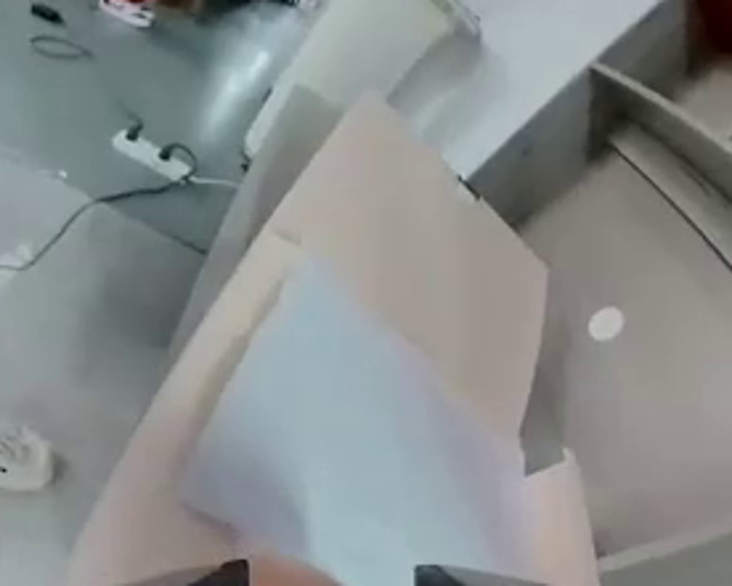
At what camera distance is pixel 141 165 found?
934 mm

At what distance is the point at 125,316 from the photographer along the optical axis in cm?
72.1

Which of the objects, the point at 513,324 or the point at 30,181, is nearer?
the point at 513,324

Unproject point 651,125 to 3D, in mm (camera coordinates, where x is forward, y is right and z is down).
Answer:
(528, 419, -259)

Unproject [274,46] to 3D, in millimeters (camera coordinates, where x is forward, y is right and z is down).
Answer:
(1645, -376, -1097)

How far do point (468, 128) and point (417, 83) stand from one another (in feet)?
1.606

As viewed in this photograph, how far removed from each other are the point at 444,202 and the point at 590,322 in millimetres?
266

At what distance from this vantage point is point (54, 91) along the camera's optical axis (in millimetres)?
898

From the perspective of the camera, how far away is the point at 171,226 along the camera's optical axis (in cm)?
87.7

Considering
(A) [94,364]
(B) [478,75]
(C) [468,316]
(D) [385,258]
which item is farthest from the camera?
(B) [478,75]

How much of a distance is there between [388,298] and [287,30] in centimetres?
192.1

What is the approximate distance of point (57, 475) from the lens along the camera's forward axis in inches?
19.75

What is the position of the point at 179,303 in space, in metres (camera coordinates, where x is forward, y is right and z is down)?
(0.805, -0.401, 0.014)

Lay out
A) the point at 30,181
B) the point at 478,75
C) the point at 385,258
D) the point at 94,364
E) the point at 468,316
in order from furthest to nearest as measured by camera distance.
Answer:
the point at 478,75, the point at 30,181, the point at 94,364, the point at 468,316, the point at 385,258

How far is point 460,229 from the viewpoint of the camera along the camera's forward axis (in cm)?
43.5

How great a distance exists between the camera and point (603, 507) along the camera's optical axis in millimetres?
360

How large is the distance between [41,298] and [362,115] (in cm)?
68.5

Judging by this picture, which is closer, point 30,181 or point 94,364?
point 94,364

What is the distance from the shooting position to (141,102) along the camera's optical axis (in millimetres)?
1088

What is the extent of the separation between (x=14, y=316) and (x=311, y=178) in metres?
0.672

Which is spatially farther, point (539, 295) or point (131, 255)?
point (131, 255)

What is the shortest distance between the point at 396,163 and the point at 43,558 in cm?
75.1

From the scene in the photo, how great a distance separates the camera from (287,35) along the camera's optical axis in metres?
1.730
